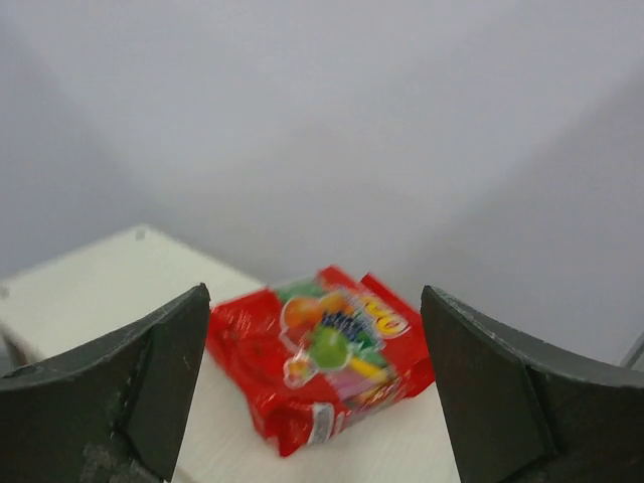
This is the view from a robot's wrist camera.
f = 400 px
What's the horizontal offset of the red bag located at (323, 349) from the tool tip in this view? Reply in plain English.
Centering the tool tip on the red bag calls for a sideways translation of 0.5 cm right.
how far forward must the claw go to be level with the red bag
Reply in plain English.
To be level with the red bag, the gripper must still advance 5.2 cm.
